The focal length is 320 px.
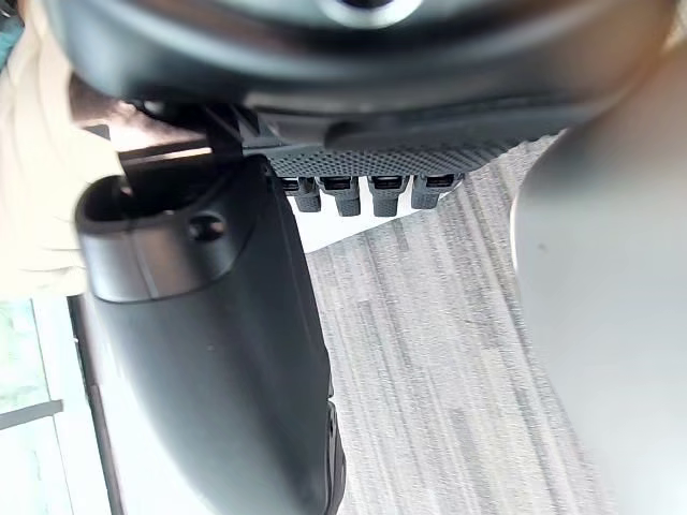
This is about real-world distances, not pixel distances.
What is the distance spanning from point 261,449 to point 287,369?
16mm

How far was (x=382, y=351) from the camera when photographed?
29.06 inches

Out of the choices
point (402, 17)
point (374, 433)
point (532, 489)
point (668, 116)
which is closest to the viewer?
point (402, 17)

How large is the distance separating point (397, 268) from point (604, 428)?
0.64 m

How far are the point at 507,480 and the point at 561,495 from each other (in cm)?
8.6

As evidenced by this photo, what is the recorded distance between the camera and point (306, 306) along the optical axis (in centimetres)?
7.1

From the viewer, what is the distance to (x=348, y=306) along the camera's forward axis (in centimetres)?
79.1

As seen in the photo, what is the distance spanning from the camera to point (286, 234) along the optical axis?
2.61 inches

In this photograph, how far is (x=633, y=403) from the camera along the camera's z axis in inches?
2.71

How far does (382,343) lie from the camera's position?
2.421 feet

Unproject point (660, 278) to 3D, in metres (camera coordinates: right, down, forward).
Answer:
(0.060, 0.003, 0.063)

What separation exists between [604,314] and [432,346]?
63.1 cm

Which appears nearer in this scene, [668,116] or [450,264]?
[668,116]

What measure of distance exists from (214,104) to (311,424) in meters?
0.06

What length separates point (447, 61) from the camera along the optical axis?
4.4cm

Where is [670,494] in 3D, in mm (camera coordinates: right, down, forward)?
(68, 49, 66)

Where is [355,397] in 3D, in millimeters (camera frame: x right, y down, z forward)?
(10, 325, 778)

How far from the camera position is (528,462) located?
0.56m

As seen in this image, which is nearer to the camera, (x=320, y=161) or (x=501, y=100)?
(x=501, y=100)

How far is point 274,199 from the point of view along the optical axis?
64 millimetres

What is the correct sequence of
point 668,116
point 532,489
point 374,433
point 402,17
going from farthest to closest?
point 374,433, point 532,489, point 668,116, point 402,17

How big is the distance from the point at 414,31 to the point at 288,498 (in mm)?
86

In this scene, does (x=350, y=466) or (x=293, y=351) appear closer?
(x=293, y=351)
